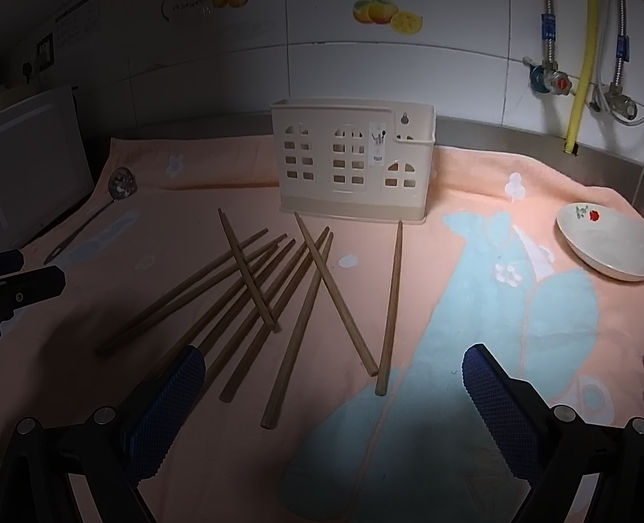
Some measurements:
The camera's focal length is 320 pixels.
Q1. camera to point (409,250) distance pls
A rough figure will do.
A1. About 34cm

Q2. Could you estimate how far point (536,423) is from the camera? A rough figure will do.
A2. About 6cm

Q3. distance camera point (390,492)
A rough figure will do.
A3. About 15cm

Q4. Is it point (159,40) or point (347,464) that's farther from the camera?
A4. Point (159,40)

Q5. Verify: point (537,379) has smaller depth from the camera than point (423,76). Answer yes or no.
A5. Yes

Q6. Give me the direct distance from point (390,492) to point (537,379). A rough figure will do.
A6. About 14cm

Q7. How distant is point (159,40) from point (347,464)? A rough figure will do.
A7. About 65cm

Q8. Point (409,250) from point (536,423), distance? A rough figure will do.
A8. About 29cm

